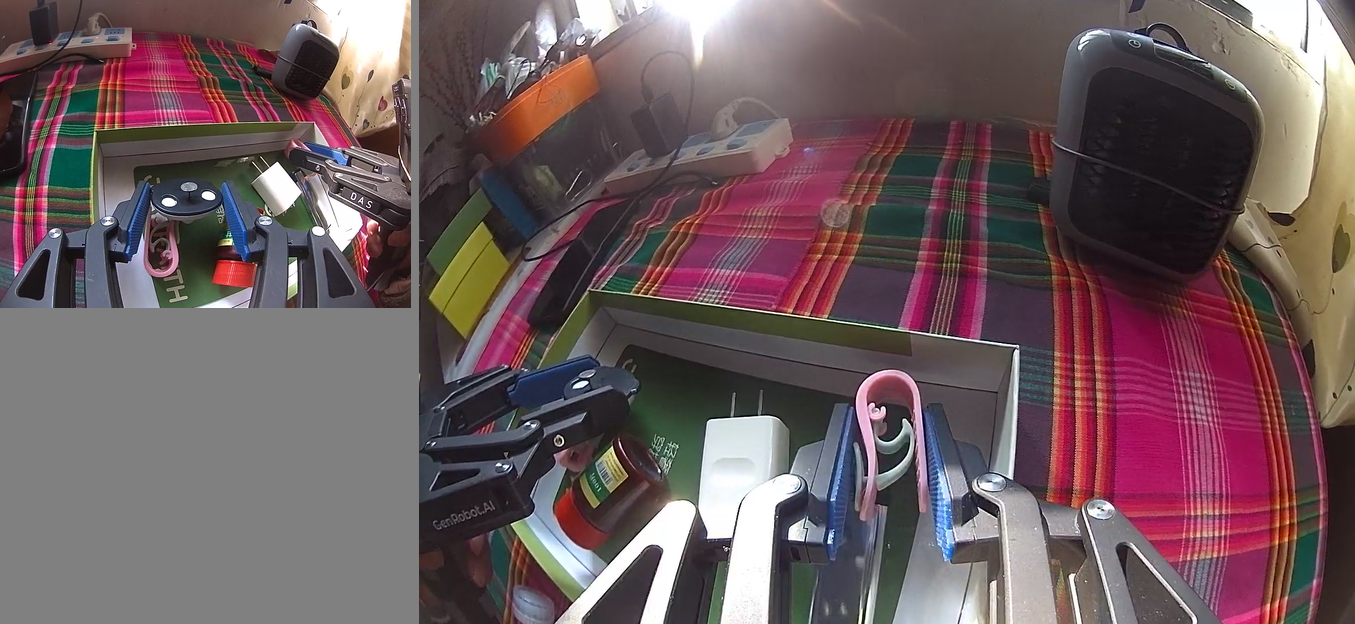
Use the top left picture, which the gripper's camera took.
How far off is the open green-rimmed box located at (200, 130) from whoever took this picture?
5.9 inches.
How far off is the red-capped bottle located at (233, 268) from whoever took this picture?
3.5 inches.
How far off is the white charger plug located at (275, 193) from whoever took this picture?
5.5 inches.
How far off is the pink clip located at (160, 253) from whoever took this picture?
4.1 inches.
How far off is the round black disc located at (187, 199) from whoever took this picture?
4.2 inches.
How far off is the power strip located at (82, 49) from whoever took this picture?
8.8 inches.
